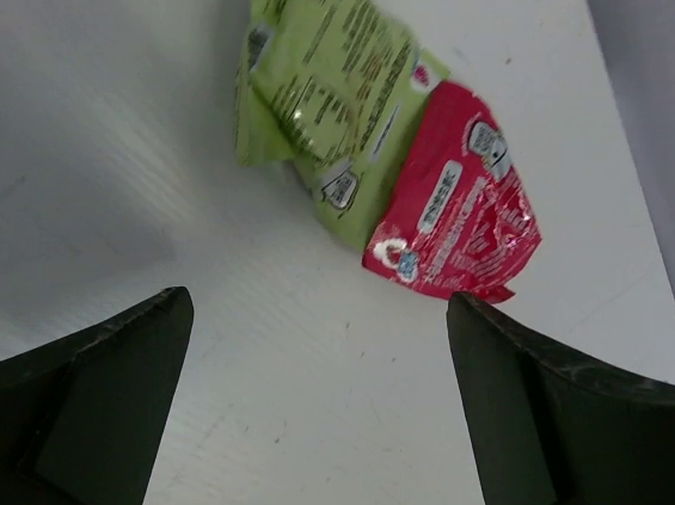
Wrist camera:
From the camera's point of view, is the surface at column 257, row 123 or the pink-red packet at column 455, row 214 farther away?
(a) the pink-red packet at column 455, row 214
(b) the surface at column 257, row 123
(a)
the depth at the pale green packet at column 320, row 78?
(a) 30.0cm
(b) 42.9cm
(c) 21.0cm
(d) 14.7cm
(d)
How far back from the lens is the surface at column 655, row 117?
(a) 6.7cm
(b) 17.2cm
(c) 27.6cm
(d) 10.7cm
(c)
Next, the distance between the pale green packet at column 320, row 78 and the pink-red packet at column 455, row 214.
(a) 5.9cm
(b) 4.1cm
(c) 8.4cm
(c)
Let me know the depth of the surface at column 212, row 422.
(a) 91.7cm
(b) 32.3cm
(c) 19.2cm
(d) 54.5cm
(c)
